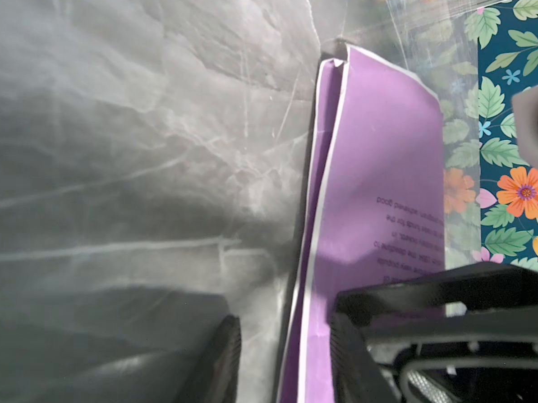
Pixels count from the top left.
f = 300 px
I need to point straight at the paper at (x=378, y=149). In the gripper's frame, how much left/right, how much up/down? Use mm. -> Go 44 mm to the right and 24 mm up.
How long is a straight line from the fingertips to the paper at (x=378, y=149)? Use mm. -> About 89 mm straight-line.
